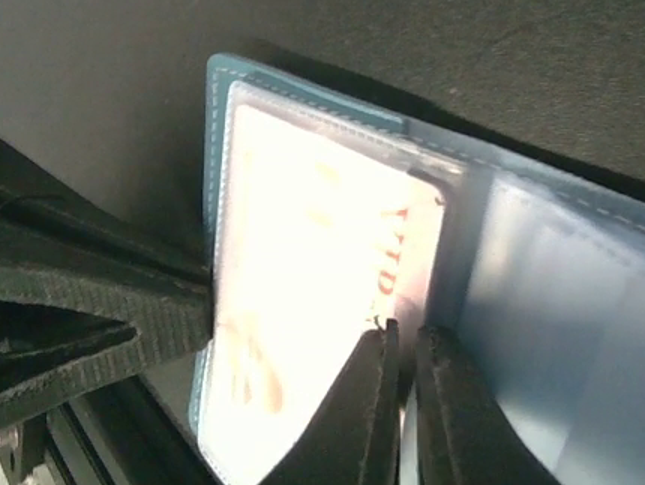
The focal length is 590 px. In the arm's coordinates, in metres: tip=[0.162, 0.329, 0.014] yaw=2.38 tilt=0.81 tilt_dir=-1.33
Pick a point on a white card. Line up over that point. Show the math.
White card: at (327, 239)
Where the gripper would land: (409, 359)
Error right in the image ≈ -0.018 m
Error up in the image ≈ 0.017 m
Image right, in the arm's axes = (cos(yaw), sin(yaw)) = (cos(2.38), sin(2.38)) = (-0.724, 0.690)
Image up, in the arm's axes = (-sin(yaw), cos(yaw)) = (-0.690, -0.724)
Move = error right · image right + error up · image up = -0.018 · (-0.724, 0.690) + 0.017 · (-0.690, -0.724) = (0.001, -0.025) m
Goal = tip + move = (0.162, 0.329) + (0.001, -0.025) = (0.163, 0.304) m
Length of the move = √(0.001² + (-0.025)²) = 0.025 m
Lined up to begin with (within 0.02 m)? 0.025 ≥ 0.02, so no
